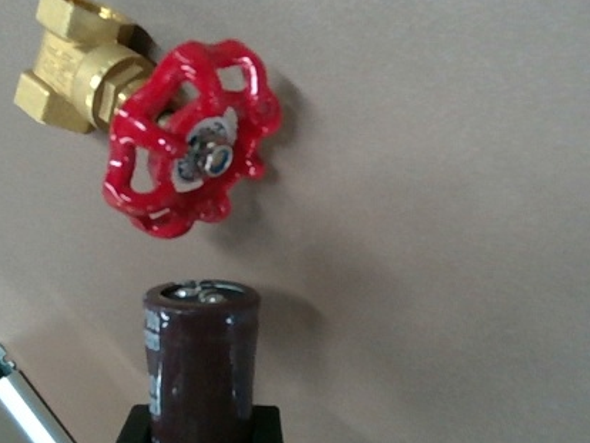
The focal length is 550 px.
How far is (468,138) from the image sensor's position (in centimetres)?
14.5

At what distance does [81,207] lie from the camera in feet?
0.596

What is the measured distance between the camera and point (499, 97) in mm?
141

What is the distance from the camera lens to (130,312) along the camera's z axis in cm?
18.5

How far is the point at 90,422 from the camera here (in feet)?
0.662

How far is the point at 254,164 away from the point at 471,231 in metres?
0.059

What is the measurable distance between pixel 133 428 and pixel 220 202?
2.51 inches

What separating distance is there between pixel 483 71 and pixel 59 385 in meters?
0.180

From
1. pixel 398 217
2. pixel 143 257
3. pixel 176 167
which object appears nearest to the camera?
pixel 176 167

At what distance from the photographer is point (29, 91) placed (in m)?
0.150

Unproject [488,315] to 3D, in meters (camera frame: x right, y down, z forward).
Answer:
(0.051, 0.025, 0.153)

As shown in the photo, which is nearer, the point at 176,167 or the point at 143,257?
the point at 176,167

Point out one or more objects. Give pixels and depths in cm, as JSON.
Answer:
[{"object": "brass valve", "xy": [156, 121], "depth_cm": 12.0}, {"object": "capacitor", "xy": [200, 405], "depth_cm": 13.2}]

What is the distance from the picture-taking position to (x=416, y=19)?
0.142 meters

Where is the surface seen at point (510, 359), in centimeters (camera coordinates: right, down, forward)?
(5.8, 3.8, 15.4)

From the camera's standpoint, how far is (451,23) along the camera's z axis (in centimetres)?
14.0

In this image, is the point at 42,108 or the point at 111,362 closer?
the point at 42,108

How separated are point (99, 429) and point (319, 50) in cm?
15.8
